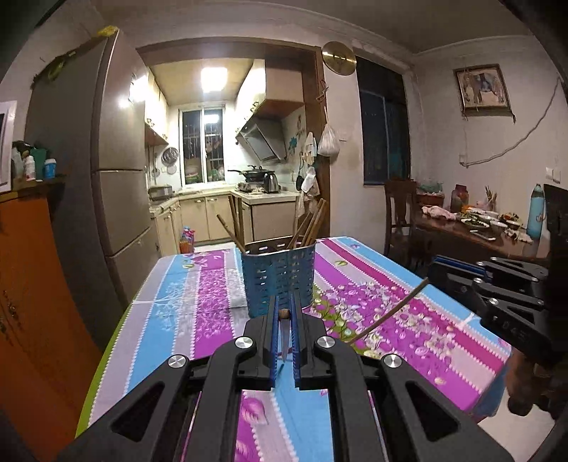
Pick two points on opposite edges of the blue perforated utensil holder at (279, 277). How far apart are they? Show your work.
Physical size: about 14.0 cm
Edge pixels: (243, 280), (313, 270)
Apparent size = sqrt((313 - 243)^2 + (280 - 270)^2) = 71 px
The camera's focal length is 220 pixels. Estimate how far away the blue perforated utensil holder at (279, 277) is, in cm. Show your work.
Depth = focal length * physical size / apparent size = 220 * 14.0 / 71 = 43.4 cm
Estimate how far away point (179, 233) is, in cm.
264.9
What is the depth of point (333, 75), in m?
1.42
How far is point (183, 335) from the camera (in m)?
0.37
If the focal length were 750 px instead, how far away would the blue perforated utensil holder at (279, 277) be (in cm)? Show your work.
Depth = focal length * physical size / apparent size = 750 * 14.0 / 71 = 147.9 cm
